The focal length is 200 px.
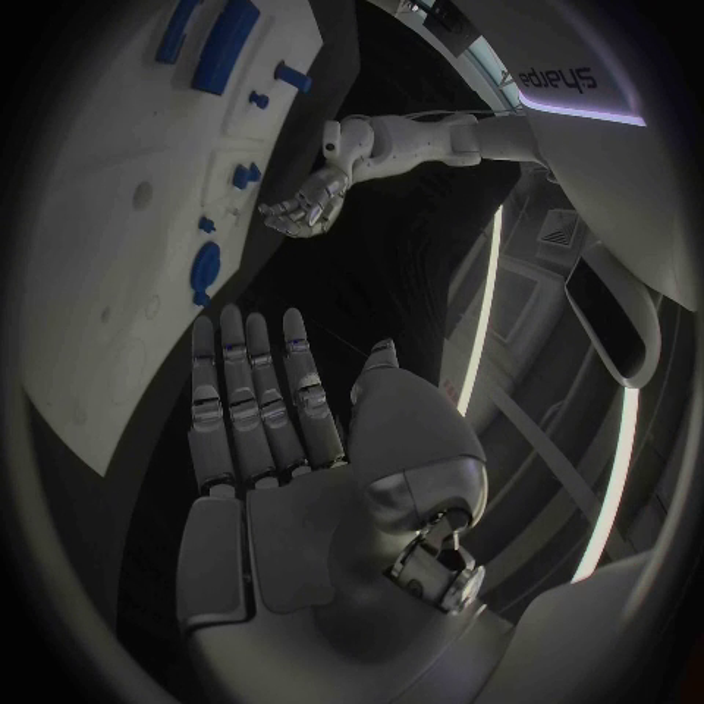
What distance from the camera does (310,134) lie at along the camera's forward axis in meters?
0.382

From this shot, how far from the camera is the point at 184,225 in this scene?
6.13 inches

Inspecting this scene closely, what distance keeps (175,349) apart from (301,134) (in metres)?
0.435

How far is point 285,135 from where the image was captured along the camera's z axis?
10.85 inches

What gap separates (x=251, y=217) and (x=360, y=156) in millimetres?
235

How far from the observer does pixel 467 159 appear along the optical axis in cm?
33.5

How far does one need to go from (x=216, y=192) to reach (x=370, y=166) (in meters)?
0.283

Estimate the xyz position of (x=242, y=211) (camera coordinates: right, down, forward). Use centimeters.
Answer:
(-18.4, -19.7, 28.7)

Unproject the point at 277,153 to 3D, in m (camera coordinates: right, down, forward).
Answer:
(-0.132, -0.304, 0.292)

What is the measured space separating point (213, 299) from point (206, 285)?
0.345ft

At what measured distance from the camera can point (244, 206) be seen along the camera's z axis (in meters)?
0.281

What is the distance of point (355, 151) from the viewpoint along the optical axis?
289mm

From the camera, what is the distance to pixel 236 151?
171 millimetres

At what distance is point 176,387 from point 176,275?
8.14 inches

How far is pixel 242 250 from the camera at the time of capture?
38.0 centimetres

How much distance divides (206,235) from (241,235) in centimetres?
13.7

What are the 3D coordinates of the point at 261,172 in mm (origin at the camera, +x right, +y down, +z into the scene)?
(-150, -252, 274)

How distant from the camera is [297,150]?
1.221ft
